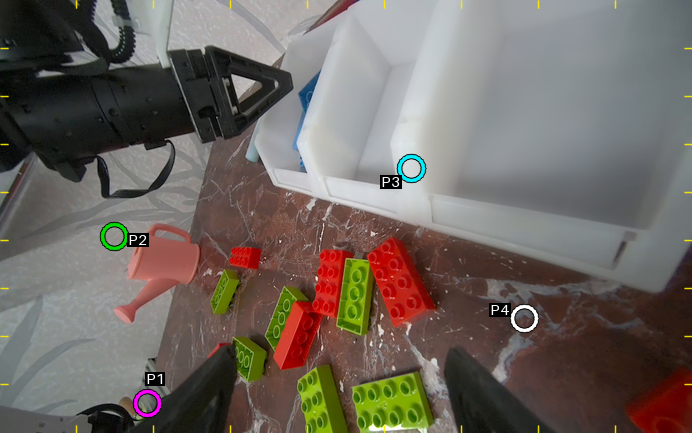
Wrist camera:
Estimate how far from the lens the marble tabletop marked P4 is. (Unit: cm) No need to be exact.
16 cm
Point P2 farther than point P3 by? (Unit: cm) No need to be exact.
49 cm
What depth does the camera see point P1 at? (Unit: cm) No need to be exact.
60 cm
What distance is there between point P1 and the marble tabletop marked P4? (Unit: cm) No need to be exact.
82 cm
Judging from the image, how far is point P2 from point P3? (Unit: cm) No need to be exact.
82 cm
